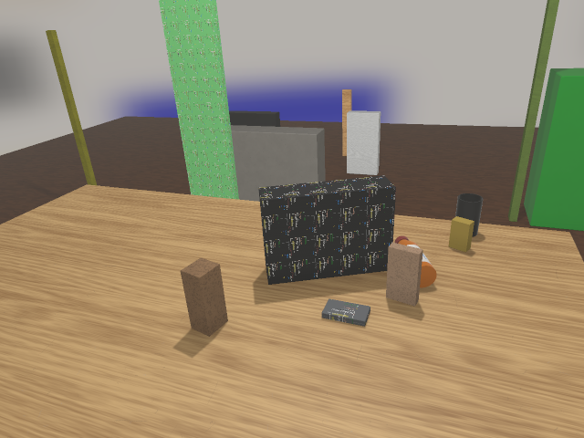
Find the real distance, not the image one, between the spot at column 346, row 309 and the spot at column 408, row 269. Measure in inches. approx. 5.0 inches
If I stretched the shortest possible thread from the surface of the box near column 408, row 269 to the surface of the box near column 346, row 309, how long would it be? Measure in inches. approx. 2.0 inches
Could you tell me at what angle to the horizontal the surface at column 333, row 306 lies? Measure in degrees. approx. 0°
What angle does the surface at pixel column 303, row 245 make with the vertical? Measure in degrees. approx. 0°
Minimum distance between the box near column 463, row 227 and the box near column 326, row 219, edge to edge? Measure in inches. approx. 6.0 inches
